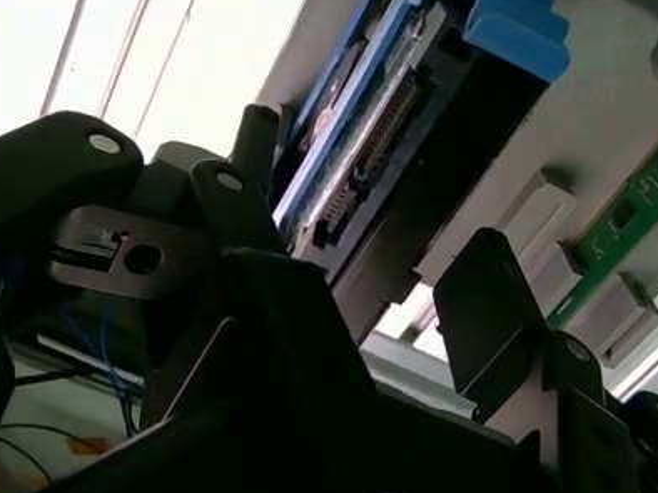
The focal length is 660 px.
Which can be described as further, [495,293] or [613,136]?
[613,136]

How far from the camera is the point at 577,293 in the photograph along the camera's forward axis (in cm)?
28.6

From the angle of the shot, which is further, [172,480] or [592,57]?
[592,57]

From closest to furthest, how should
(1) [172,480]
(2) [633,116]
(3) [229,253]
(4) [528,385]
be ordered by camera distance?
1. (1) [172,480]
2. (3) [229,253]
3. (4) [528,385]
4. (2) [633,116]

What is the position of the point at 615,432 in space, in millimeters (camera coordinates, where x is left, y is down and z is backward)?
(-42, 27, -97)

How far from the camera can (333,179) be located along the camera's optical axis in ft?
0.437

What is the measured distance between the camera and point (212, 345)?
94mm

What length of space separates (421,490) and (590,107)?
0.233 meters

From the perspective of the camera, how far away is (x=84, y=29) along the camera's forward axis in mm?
264

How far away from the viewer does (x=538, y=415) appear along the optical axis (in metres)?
0.103

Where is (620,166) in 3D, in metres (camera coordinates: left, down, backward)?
(-0.123, -0.034, -0.279)

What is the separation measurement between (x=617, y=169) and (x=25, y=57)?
0.252m

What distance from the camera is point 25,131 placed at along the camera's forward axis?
0.318 ft

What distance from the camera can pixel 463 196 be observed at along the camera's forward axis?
12.5cm

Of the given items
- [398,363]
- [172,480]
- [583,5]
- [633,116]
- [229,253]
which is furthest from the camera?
[398,363]

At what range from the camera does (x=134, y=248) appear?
0.106 meters

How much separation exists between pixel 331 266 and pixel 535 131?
0.169 meters

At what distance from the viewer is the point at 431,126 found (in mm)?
118

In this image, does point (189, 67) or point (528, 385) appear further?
point (189, 67)

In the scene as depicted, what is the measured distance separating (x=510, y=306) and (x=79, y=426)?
1.383 metres

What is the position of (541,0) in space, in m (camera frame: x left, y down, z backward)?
(-0.035, -0.040, -0.108)

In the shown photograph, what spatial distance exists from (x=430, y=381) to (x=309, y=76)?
180 mm

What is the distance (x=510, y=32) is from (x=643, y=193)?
199mm
